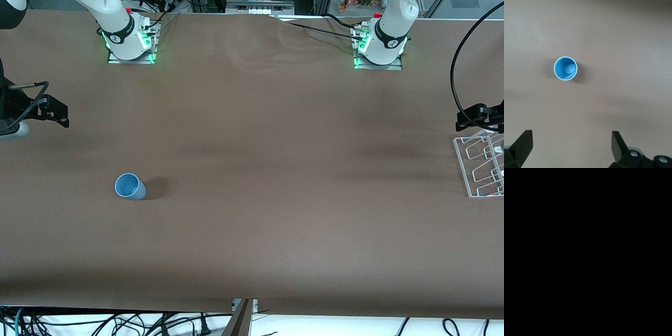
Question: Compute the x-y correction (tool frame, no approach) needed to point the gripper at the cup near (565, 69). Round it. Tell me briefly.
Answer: It needs 5 cm left and 8 cm up.

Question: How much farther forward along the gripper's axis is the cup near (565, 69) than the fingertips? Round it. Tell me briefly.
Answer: Estimated 40 cm.

